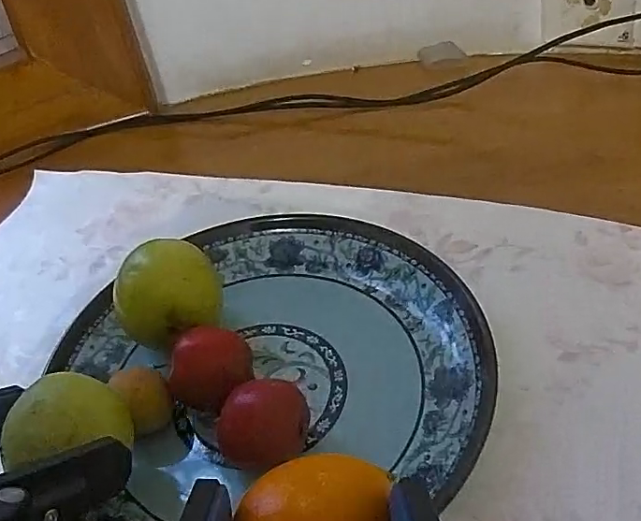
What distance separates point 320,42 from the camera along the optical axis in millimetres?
454

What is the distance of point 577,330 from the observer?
0.218 meters

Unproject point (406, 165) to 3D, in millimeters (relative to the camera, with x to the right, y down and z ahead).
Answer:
(51, -58, 343)

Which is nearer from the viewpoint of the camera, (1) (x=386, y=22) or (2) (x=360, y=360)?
(2) (x=360, y=360)

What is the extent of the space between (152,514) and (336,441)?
0.225ft

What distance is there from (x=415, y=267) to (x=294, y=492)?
0.136m

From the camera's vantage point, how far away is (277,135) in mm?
398

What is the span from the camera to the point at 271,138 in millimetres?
396

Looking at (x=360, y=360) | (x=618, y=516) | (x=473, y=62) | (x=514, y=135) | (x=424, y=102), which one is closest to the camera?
(x=618, y=516)

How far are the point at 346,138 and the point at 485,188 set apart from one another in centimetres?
10.7

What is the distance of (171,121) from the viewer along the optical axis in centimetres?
44.6

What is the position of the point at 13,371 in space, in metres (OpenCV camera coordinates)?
(-0.147, 0.049, 0.246)

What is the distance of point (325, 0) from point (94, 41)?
0.608 ft

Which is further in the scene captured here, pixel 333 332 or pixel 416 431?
pixel 333 332

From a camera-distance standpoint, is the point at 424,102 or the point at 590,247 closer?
the point at 590,247

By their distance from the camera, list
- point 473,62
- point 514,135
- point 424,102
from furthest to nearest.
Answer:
point 473,62 > point 424,102 > point 514,135

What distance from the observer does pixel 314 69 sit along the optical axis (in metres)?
0.469

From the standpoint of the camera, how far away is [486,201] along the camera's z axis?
29.5cm

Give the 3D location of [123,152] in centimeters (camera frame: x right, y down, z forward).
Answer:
(-15.0, -8.6, 42.4)

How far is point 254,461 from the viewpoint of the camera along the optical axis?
0.175 meters

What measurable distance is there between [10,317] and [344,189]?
0.642 feet

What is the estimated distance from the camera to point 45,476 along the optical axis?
12.9 centimetres

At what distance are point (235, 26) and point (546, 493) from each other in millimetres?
406
